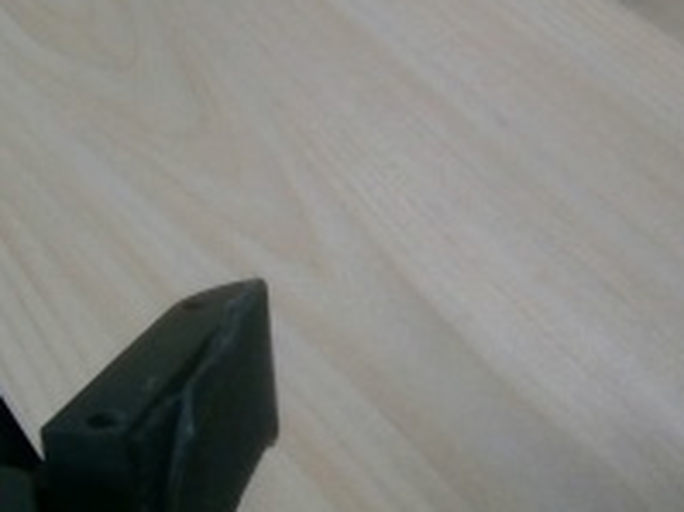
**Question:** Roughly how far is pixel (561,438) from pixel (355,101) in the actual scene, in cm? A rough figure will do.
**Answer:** 9 centimetres.

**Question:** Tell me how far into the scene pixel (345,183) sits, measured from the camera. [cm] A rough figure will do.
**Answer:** 16 centimetres.

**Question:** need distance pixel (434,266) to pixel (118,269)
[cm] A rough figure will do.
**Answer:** 7 centimetres.

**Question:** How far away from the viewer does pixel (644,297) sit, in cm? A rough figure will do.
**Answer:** 13 centimetres.

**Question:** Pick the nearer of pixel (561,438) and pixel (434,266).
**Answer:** Pixel (561,438).

